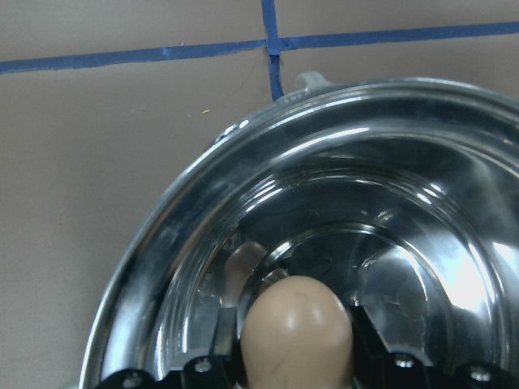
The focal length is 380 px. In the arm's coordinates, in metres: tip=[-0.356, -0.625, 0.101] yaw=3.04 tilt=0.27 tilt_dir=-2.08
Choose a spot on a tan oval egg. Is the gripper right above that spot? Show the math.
Tan oval egg: pixel (296, 342)
Going straight down, the gripper lands at: (290, 330)
Gap right in the picture ≈ -0.004 m
Gap up in the picture ≈ 0.004 m
Picture right, in the arm's axes = (cos(yaw), sin(yaw)) = (cos(3.04), sin(3.04)) = (-0.995, 0.101)
Picture up, in the arm's axes = (-sin(yaw), cos(yaw)) = (-0.101, -0.995)
Move = gap right × picture right + gap up × picture up = -0.004 × (-0.995, 0.101) + 0.004 × (-0.101, -0.995) = (0.004, -0.004) m
Target = tip + move = (-0.356, -0.625) + (0.004, -0.004) = (-0.352, -0.629) m
Distance to move = √(0.004² + (-0.004)²) = 0.006 m
Lined up (within 0.02 m)? 0.006 < 0.02, so yes
